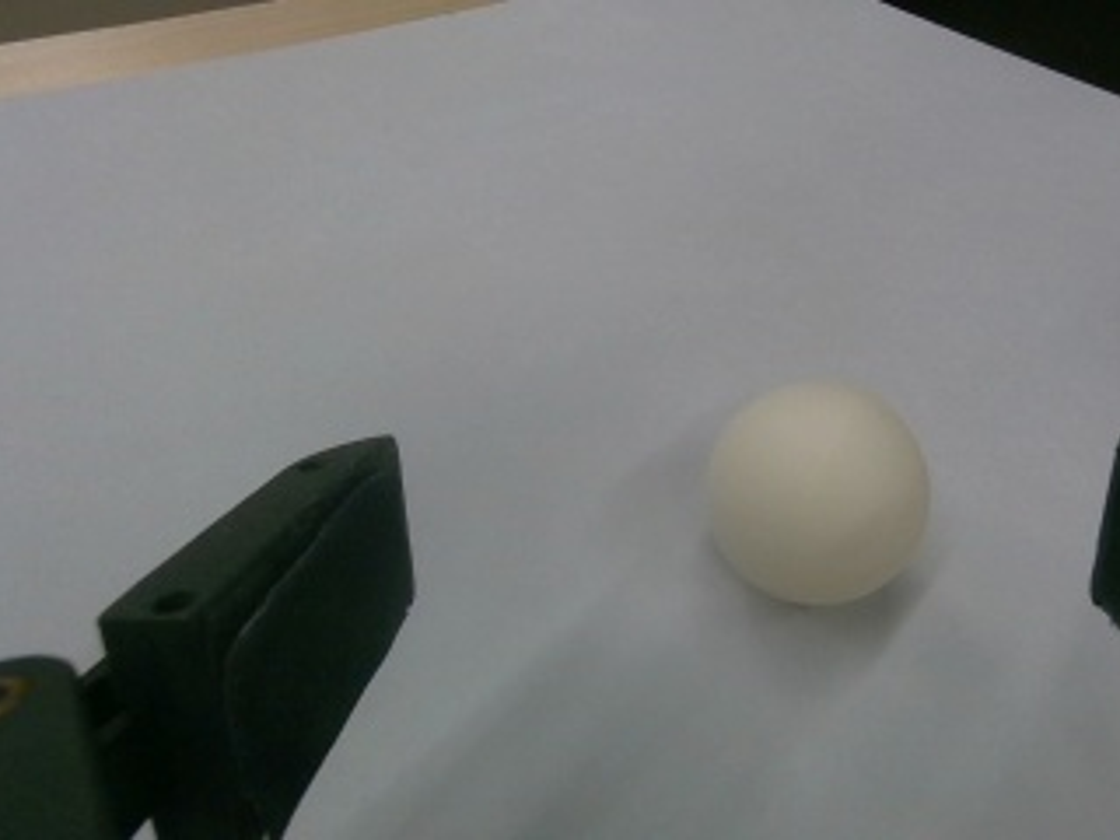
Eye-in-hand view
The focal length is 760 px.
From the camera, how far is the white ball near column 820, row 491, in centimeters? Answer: 12.2 cm.
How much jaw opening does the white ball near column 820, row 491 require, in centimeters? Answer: 3.8 cm.
